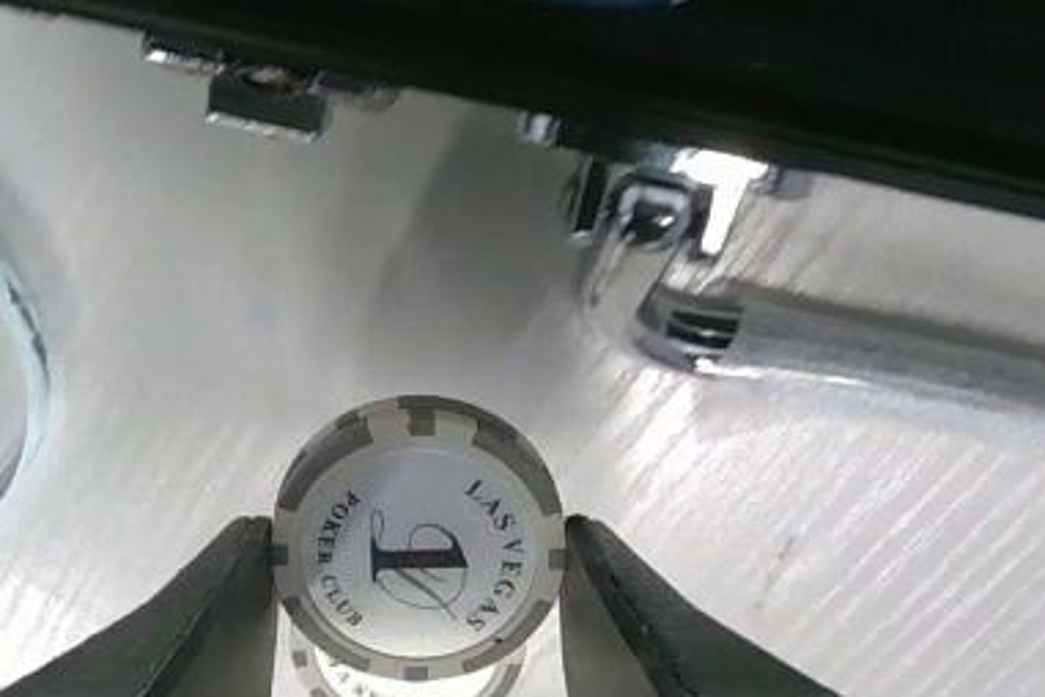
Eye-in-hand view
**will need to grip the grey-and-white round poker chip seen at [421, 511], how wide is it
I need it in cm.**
About 3.7 cm.

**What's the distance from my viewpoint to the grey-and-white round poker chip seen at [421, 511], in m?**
Around 0.138 m.

